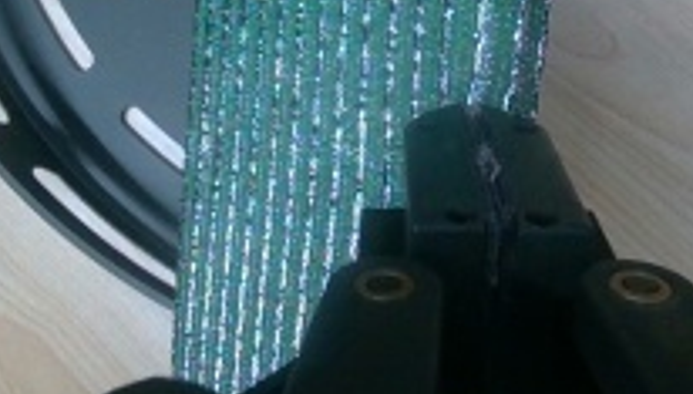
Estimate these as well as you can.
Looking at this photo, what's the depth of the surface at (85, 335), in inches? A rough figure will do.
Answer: 11
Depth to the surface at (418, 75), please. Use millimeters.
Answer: 123
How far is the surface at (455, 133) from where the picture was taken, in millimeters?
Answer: 105
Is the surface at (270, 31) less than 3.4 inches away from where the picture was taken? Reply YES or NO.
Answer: NO.
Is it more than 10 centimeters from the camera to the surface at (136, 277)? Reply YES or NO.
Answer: YES.
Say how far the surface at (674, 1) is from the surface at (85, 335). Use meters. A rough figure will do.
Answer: 0.23
